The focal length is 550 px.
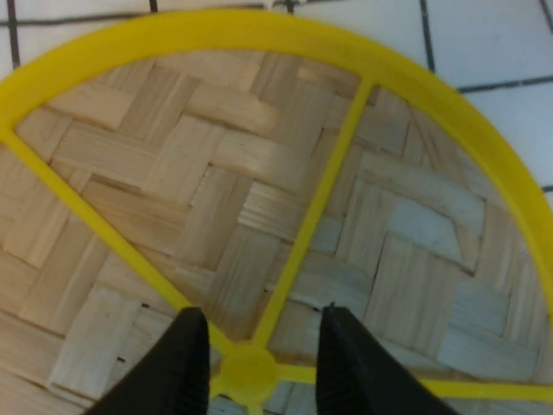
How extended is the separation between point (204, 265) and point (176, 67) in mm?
64

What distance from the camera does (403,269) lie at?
15.8 centimetres

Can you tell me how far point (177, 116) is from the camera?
0.163 metres

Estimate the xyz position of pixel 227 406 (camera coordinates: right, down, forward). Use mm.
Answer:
(-12, 51, 140)

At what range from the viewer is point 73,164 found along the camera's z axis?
157mm

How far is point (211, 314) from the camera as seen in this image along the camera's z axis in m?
0.143

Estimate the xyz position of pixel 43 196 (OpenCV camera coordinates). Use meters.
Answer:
(-0.066, -0.003, 0.154)

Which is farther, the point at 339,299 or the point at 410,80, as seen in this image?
the point at 410,80

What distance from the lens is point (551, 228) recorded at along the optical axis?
18.0 cm

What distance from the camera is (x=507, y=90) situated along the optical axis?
205 millimetres

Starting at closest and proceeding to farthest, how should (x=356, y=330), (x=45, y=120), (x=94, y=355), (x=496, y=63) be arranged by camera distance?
(x=356, y=330)
(x=94, y=355)
(x=45, y=120)
(x=496, y=63)

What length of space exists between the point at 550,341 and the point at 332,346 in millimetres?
100

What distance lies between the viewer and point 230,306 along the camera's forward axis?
14.4 cm

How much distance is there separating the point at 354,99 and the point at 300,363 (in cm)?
8.2

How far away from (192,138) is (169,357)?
84mm

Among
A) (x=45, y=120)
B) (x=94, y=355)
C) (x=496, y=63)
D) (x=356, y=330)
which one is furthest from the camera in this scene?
(x=496, y=63)

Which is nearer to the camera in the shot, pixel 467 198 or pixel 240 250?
pixel 240 250

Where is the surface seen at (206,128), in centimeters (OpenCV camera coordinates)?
(-2.1, -2.3, 16.2)

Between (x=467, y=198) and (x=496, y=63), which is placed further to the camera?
(x=496, y=63)

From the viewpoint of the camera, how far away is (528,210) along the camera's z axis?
179 mm

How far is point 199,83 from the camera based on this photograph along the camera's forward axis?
168 mm

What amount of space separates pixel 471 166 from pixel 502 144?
0.015 metres
